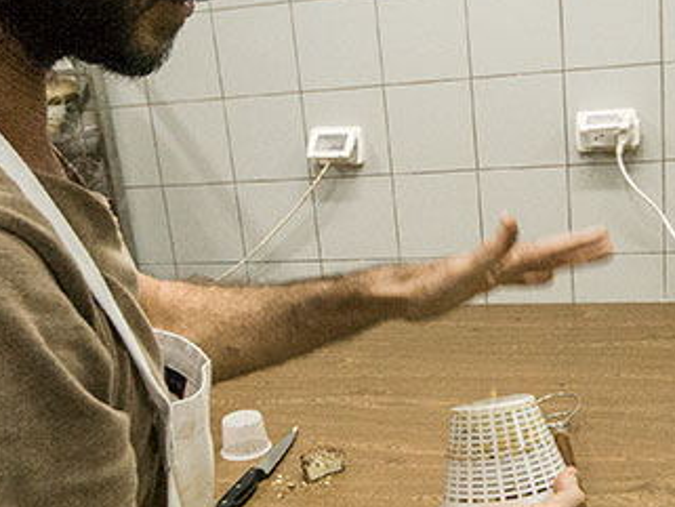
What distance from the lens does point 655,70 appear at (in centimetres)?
117

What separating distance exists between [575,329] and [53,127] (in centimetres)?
114

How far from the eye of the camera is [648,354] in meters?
1.07

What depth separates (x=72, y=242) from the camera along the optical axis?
59 cm

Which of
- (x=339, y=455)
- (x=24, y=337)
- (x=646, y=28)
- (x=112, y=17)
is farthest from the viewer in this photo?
(x=646, y=28)

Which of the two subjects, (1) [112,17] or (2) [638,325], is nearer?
(1) [112,17]

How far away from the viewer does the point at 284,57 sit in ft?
4.97

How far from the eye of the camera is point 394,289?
0.87 metres

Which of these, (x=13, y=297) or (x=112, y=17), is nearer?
(x=13, y=297)

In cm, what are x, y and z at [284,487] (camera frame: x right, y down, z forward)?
(-5, 30, 95)

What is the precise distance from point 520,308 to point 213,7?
3.04 ft

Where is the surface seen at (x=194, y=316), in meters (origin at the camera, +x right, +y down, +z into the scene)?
(-0.18, 0.08, 1.01)

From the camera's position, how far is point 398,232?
1.50 meters

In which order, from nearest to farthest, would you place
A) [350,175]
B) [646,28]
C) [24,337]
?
1. [24,337]
2. [646,28]
3. [350,175]

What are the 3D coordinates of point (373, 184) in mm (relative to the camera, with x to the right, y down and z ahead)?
(94, -155, 1501)

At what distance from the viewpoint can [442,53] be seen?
135 centimetres

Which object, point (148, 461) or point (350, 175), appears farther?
point (350, 175)

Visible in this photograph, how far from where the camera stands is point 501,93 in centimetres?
131

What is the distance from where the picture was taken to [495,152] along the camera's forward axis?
4.43 ft

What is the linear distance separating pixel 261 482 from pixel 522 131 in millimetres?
798

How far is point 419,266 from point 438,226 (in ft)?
1.99

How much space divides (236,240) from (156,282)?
60 cm

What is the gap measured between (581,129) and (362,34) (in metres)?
0.50
